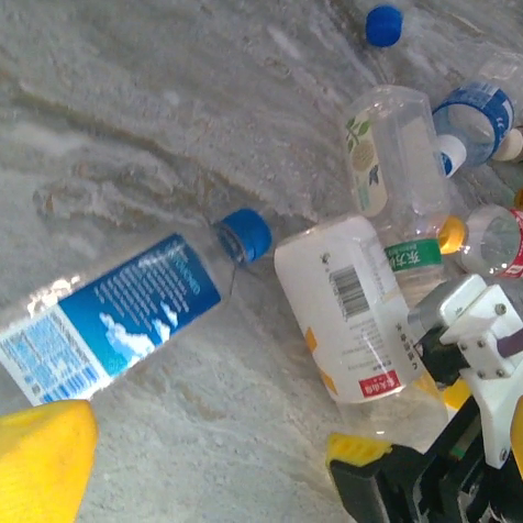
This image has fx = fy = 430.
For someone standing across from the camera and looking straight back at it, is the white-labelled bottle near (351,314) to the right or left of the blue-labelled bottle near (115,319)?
left
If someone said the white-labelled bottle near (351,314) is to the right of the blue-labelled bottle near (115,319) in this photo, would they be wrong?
no
